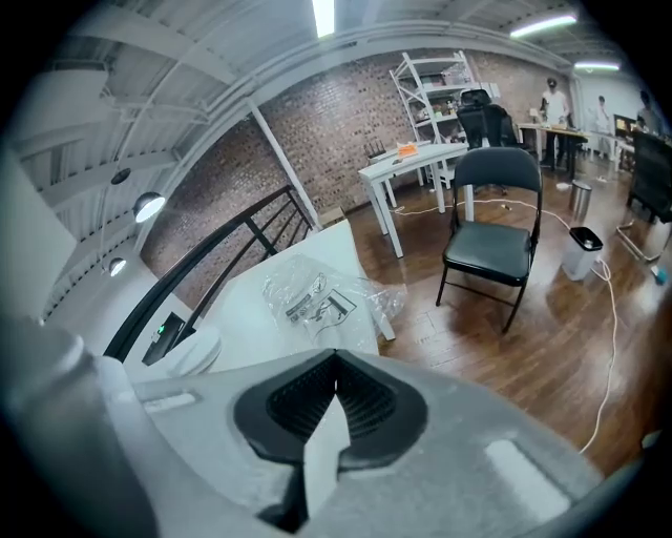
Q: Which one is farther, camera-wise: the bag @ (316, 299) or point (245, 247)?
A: point (245, 247)
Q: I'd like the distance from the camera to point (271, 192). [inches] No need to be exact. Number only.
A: 97
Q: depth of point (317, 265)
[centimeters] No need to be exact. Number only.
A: 35
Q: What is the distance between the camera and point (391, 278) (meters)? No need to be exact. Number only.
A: 1.25
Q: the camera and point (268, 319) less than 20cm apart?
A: no
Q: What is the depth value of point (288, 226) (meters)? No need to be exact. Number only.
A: 2.81
